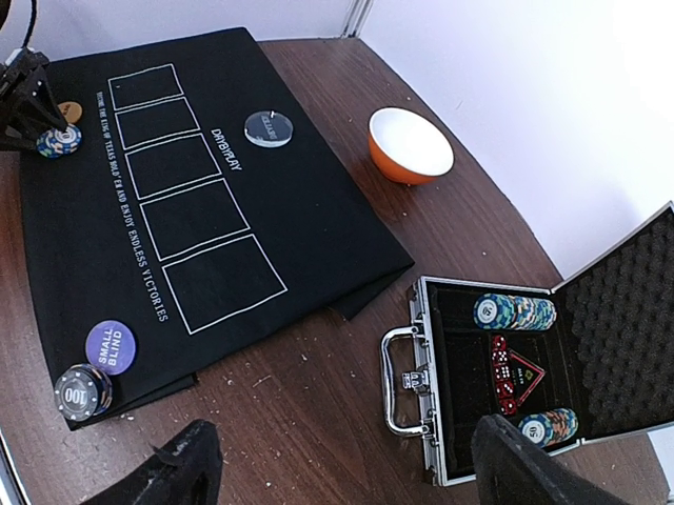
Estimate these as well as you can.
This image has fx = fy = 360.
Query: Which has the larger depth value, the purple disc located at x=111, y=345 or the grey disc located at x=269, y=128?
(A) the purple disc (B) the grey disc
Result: (B) the grey disc
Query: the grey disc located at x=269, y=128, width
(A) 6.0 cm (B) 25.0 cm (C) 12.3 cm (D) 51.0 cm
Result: (A) 6.0 cm
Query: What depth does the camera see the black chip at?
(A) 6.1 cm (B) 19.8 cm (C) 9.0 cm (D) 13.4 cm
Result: (B) 19.8 cm
